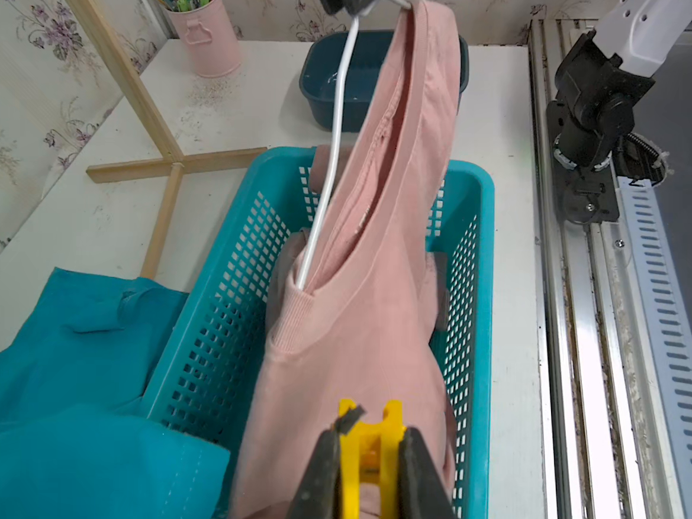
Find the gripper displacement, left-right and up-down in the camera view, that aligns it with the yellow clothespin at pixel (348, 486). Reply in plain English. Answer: Move the gripper 0.6 cm to the left and 0.4 cm down.
